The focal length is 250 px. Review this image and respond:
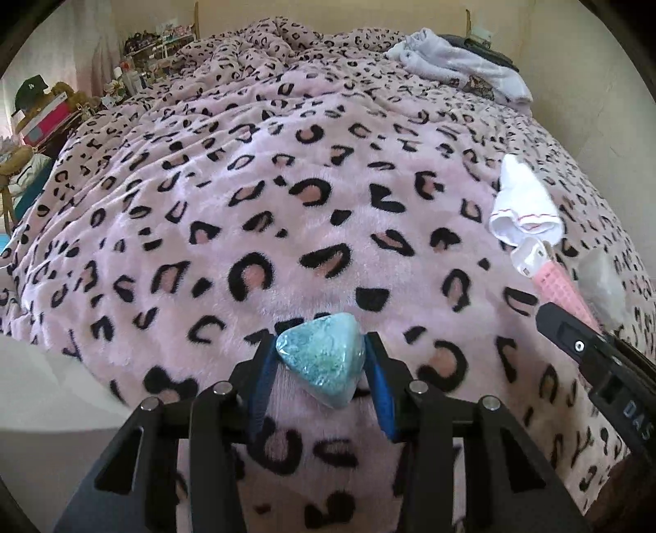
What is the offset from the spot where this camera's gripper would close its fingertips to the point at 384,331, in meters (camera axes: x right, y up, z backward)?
(0.040, -0.001, -0.025)

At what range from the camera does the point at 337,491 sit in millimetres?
106

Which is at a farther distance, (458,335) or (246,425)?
(458,335)

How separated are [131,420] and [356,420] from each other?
4.58 inches

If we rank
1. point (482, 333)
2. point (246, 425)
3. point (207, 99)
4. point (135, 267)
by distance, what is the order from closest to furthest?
point (246, 425)
point (482, 333)
point (135, 267)
point (207, 99)

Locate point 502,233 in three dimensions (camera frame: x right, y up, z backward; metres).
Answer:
(0.174, 0.039, -0.195)

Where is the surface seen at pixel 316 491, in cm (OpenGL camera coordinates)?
(-0.3, -12.6, -10.6)

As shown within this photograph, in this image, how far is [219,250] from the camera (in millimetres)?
186

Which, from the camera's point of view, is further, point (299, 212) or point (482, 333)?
point (299, 212)

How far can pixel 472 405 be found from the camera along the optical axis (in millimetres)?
66

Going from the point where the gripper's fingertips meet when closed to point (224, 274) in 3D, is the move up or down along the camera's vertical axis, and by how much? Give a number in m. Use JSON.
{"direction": "up", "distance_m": 0.035}

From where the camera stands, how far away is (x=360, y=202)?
0.21m

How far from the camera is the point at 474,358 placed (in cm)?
14.1

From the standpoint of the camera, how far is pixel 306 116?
0.904 feet

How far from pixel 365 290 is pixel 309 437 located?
0.10 metres

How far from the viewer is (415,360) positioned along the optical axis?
144 millimetres

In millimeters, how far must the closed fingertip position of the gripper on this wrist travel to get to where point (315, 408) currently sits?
43

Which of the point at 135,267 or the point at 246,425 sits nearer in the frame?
the point at 246,425

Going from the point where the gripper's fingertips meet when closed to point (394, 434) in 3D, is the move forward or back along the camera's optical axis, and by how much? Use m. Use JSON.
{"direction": "back", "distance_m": 0.065}

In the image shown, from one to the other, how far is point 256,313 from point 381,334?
0.08 meters

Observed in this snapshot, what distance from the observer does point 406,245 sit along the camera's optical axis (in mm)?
190

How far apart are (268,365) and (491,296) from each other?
6.74 inches

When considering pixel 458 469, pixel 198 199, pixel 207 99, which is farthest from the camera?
pixel 207 99

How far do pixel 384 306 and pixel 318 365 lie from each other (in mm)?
82

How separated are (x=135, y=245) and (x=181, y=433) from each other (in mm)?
192

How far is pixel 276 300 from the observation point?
16.6cm

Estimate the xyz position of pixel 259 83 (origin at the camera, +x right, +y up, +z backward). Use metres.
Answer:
(-0.120, 0.372, -0.378)
